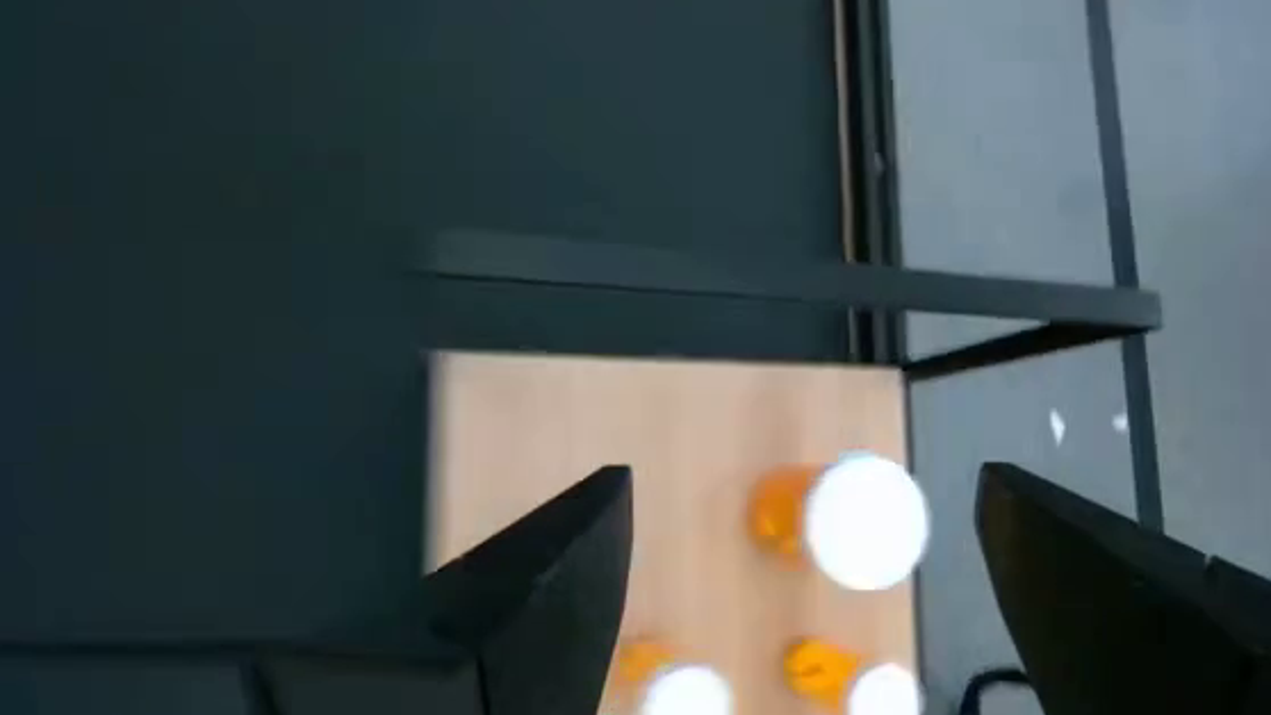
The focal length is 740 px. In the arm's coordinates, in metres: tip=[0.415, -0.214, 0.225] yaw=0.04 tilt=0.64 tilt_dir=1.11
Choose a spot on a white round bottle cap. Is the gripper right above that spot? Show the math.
White round bottle cap: at (882, 707)
Spot straight below the gripper: (578, 502)
Gap right in the picture: about 0.088 m
Gap up in the picture: about -0.068 m
Picture right, in the arm's axes = (cos(yaw), sin(yaw)) = (cos(0.04), sin(0.04)) = (0.999, 0.040)
Picture up, in the arm's axes = (-sin(yaw), cos(yaw)) = (-0.040, 0.999)
Move = gap right * picture right + gap up * picture up = 0.088 * (0.999, 0.040) + (-0.068) * (-0.040, 0.999) = (0.091, -0.064) m
Target = tip + move = (0.415, -0.214) + (0.091, -0.064) = (0.506, -0.278) m
Distance to move = sqrt(0.091^2 + (-0.064)^2) = 0.111 m
Lined up (within 0.02 m)? 0.111 >= 0.02, so no
